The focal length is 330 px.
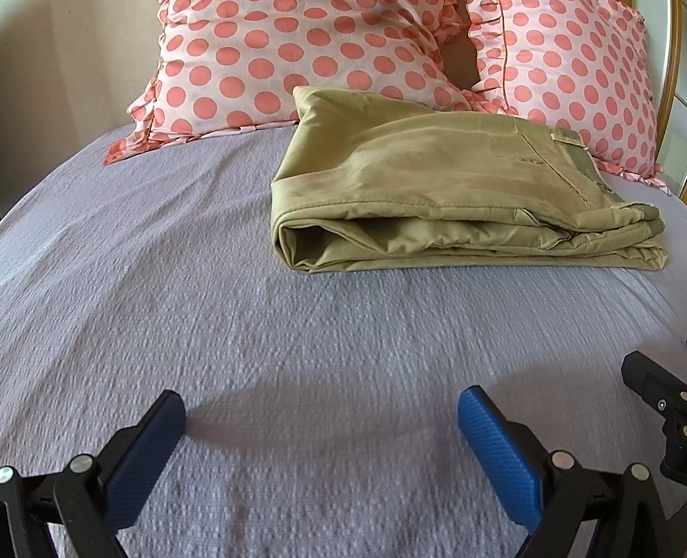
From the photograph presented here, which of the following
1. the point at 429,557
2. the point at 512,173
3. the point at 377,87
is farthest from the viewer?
the point at 377,87

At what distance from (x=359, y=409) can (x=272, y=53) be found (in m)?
0.363

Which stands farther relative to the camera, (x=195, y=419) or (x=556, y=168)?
(x=556, y=168)

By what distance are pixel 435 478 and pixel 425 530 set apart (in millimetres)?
18

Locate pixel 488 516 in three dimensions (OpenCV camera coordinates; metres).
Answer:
(0.050, 0.076, 0.079)

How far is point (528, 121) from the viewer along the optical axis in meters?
0.304

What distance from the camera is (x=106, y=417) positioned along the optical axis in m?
0.094

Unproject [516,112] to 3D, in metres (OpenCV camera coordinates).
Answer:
(0.244, -0.237, 0.371)

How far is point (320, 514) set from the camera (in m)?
0.081

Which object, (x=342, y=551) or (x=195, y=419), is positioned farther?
(x=195, y=419)

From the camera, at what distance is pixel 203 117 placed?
0.309m

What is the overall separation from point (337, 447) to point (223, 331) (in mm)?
68

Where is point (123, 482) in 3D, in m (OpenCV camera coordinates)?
(-0.053, 0.049, 0.055)

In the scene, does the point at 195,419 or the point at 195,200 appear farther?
the point at 195,200

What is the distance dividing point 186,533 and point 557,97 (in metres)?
0.550

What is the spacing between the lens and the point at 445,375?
11.9 centimetres

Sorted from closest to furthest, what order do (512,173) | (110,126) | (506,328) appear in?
(506,328)
(512,173)
(110,126)

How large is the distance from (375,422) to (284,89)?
341 millimetres

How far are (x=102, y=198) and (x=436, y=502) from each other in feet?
1.037

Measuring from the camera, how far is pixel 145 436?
0.071 m

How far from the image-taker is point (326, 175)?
186 mm

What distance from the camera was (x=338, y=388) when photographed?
11.4 centimetres

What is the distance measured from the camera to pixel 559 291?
159mm
